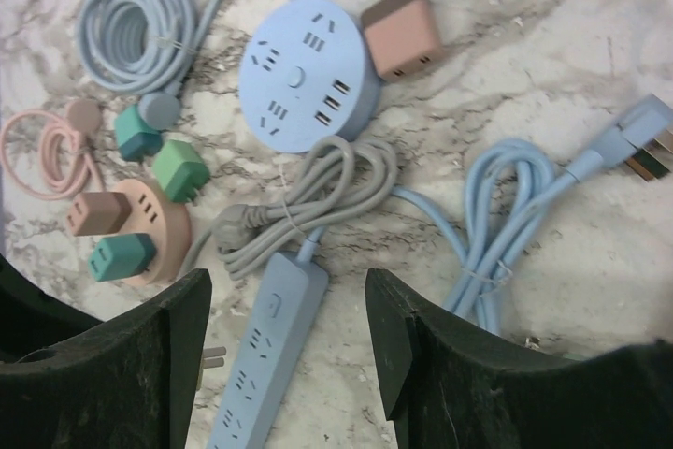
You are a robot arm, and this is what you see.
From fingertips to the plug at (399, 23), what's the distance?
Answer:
185 mm.
